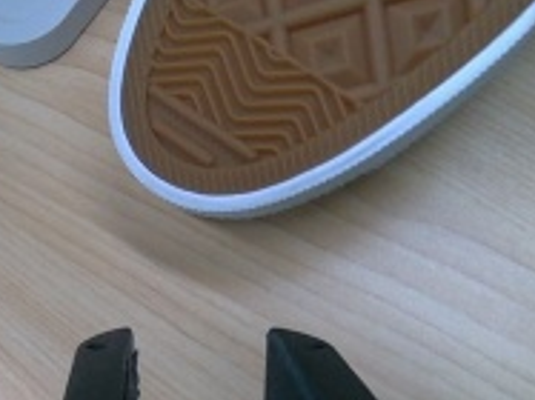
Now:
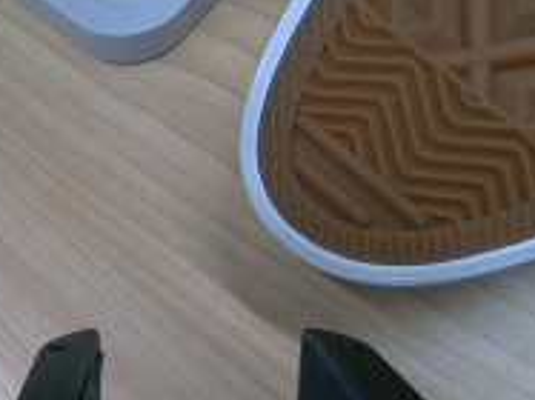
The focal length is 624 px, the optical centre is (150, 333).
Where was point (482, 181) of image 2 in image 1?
[292, 117]
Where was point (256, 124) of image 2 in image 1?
[118, 96]
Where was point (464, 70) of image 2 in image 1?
[267, 34]
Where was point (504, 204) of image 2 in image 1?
[311, 133]
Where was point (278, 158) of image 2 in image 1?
[139, 122]
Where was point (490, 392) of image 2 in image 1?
[347, 299]
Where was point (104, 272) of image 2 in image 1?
[22, 239]
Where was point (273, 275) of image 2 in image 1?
[161, 225]
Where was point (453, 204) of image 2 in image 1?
[273, 138]
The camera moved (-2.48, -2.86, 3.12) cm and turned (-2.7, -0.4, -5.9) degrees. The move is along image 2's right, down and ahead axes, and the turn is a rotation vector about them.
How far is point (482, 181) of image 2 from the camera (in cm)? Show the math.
Same point in image 1: (292, 117)
Lens distortion: small
With the camera's turn undone = (292, 117) rotated by (2.7, 0.4, 5.9) degrees = (322, 100)
Shift in x = 322 − 482 = -160 px
Pixels from centre = 322 − 150 = 172 px
Depth = (focal length × move right − pixels from centre × move ahead) ÷ shift = (624 × (-2.48) − 172 × 3.12) ÷ (-160) = (-1547.52 − 536.64) ÷ (-160) = -2084.16 ÷ (-160) = 13.0 cm
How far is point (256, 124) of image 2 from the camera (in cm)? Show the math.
Same point in image 1: (118, 96)
Lens distortion: small
With the camera's turn undone = (118, 96) rotated by (2.7, 0.4, 5.9) degrees = (148, 60)
Shift in x = 148 − 256 = -108 px
Pixels from centre = 148 − 150 = -2 px
Depth = (focal length × move right − pixels from centre × move ahead) ÷ shift = (624 × (-2.48) − (-2) × 3.12) ÷ (-108) = (-1547.52 − (-6.24)) ÷ (-108) = -1541.28 ÷ (-108) = 14.3 cm
